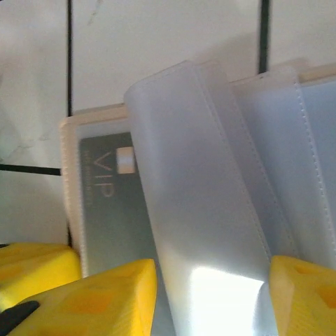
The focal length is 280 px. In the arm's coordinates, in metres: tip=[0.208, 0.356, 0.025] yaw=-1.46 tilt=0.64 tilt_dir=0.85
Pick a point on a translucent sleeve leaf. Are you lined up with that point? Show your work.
Translucent sleeve leaf: at (192, 182)
Going straight down, the gripper lands at: (216, 270)
Offset right in the picture ≈ -0.008 m
Offset up in the picture ≈ 0.030 m
Picture right, in the arm's axes = (cos(yaw), sin(yaw)) = (cos(-1.46), sin(-1.46)) = (0.111, -0.994)
Picture up, in the arm's axes = (-sin(yaw), cos(yaw)) = (0.994, 0.111)
Move = offset right * picture right + offset up * picture up = -0.008 * (0.111, -0.994) + 0.030 * (0.994, 0.111) = (0.029, 0.011) m
Target = tip + move = (0.208, 0.356) + (0.029, 0.011) = (0.237, 0.367) m
Length of the move = sqrt(0.029^2 + 0.011^2) = 0.031 m
Lined up (within 0.02 m)? 0.031 >= 0.02, so no
